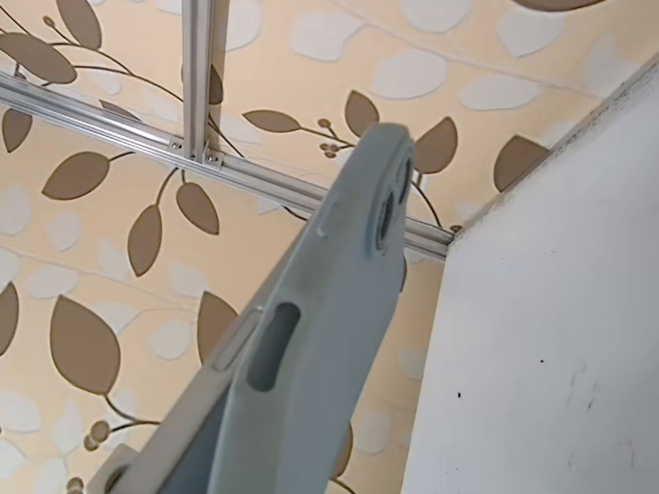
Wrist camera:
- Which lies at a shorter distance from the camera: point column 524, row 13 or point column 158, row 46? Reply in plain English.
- Looks like point column 524, row 13.
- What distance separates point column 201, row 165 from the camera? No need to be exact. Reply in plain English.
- The camera is 822 mm from point column 201, row 165.
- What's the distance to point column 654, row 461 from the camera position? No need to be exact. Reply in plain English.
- Maybe 345 mm.
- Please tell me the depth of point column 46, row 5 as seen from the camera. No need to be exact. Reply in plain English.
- 633 mm, roughly.
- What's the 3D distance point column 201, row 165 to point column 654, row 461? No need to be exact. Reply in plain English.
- Straight line: 672 mm.
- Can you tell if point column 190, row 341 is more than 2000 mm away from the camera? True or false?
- False.
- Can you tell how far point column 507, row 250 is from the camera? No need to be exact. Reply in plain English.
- Around 633 mm.
